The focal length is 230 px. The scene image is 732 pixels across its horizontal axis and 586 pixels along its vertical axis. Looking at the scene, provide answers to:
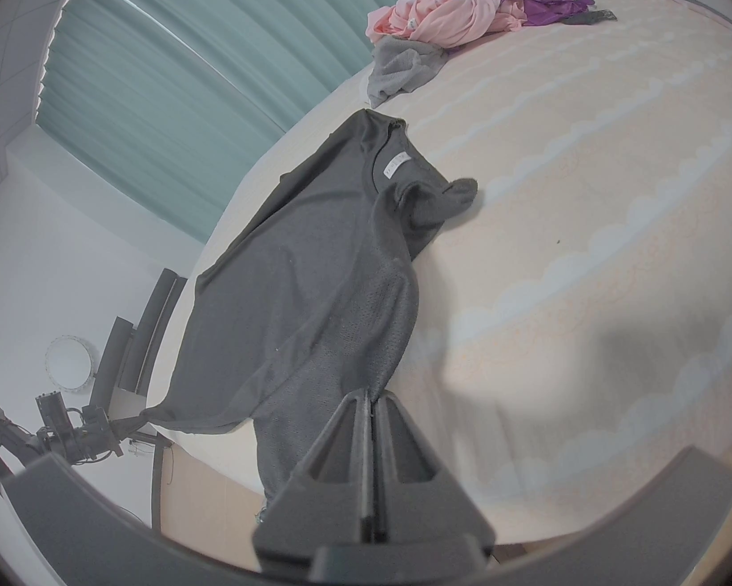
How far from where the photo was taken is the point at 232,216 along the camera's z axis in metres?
0.76

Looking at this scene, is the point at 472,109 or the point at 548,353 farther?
the point at 472,109

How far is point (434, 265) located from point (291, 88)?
5.458 feet

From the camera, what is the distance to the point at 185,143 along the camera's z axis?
4.266ft

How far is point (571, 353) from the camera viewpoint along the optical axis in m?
0.08

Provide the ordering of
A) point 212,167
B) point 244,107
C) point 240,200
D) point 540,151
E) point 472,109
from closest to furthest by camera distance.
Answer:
point 540,151, point 472,109, point 240,200, point 244,107, point 212,167

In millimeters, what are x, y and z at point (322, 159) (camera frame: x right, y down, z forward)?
(-68, -205, 320)

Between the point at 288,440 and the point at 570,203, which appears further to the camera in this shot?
the point at 288,440

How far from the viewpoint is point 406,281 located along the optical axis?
11.7 centimetres

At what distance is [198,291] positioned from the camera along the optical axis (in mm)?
506

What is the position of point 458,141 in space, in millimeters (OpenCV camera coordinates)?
(85, -136, 175)

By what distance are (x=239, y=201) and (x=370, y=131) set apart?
30.01 inches

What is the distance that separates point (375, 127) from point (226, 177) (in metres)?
1.93

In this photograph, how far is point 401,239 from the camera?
0.13m

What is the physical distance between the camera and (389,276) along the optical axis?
0.12 meters

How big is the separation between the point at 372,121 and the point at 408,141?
0.11 meters

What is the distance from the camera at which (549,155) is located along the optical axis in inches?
4.49

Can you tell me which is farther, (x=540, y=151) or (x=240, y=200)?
(x=240, y=200)

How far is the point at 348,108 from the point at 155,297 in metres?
2.33

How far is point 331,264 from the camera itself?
0.21 m

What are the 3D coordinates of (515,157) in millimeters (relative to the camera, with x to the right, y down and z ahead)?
(110, -96, 132)

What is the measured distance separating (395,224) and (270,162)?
35.94 inches

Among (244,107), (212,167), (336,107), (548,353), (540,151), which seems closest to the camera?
(548,353)
